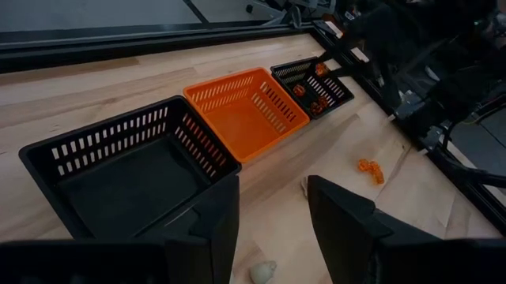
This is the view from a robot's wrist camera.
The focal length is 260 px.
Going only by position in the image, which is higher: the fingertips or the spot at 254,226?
the fingertips
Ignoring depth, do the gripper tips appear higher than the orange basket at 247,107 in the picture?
no
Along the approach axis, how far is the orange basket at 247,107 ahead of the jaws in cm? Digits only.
31.2
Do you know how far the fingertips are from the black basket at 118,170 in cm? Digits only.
22.3
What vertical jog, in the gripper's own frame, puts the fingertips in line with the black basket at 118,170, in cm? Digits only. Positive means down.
6.3
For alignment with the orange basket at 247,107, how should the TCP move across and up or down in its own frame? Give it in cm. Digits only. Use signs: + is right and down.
-2.4, 3.0
